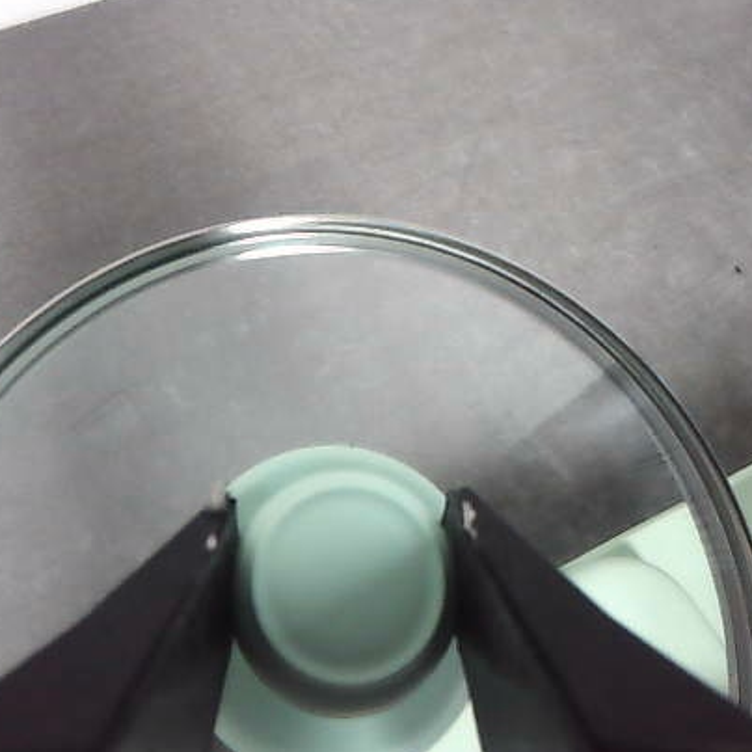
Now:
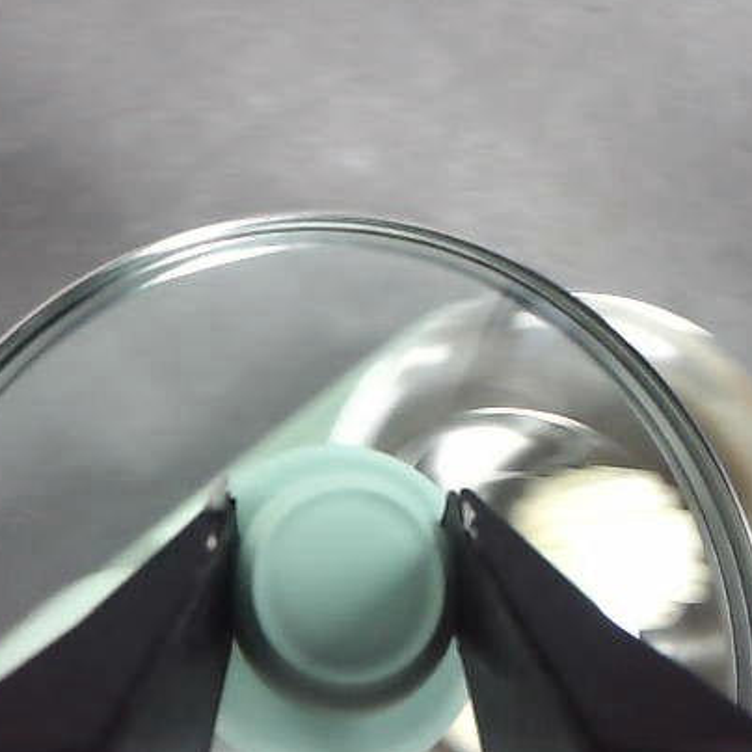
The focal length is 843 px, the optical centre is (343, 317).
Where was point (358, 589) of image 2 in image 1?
moved
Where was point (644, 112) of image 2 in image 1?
out of view
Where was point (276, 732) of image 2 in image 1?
moved
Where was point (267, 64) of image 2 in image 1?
[705, 121]
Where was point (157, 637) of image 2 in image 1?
on the gripper
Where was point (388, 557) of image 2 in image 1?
moved
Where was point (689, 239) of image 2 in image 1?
out of view
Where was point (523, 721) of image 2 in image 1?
on the gripper
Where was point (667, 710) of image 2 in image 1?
on the gripper
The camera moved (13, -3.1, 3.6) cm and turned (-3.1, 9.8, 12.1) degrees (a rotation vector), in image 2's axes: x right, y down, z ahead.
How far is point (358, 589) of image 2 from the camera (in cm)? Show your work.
Same point in image 1: it moved, so can't triangulate
Estimated depth: about 10.5 cm
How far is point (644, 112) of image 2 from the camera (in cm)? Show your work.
Same point in image 1: out of view, so can't triangulate
Estimated depth: about 48.3 cm
